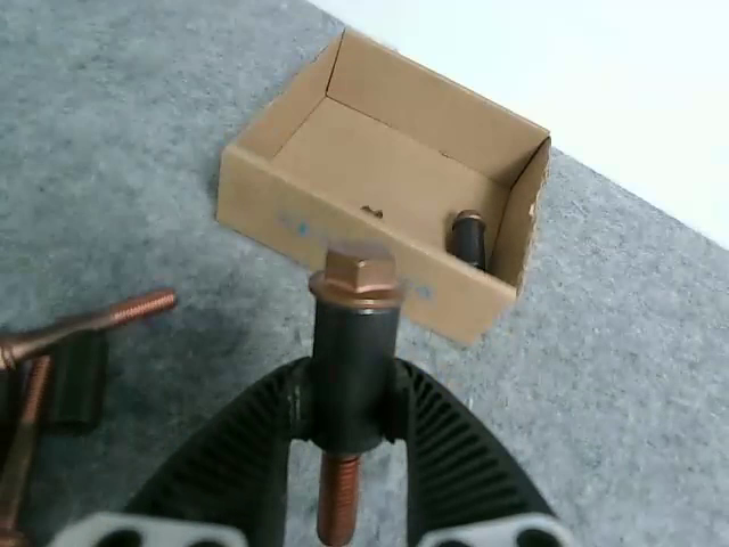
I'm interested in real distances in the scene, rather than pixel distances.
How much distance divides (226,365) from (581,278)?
229 mm

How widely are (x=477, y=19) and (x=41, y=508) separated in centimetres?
39.6

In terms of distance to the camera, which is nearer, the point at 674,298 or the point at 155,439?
the point at 155,439

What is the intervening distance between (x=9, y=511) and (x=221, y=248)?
0.449 ft

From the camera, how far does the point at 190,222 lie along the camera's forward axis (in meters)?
0.265

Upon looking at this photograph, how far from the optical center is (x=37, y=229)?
23.6 centimetres

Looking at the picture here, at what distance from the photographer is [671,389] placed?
301 mm

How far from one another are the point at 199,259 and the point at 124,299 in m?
0.039

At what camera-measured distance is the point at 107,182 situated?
26.3cm

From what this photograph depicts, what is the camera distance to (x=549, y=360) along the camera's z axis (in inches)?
11.20

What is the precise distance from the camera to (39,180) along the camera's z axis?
0.825ft

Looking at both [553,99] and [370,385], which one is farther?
[553,99]

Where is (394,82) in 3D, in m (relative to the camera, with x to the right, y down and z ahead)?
(0.011, -0.125, 0.337)

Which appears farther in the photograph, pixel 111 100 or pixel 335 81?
pixel 335 81

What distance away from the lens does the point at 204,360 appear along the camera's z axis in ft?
0.735

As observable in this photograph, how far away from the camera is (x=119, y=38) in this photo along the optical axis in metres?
0.335

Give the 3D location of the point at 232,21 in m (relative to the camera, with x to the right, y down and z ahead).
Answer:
(-0.109, -0.190, 0.387)
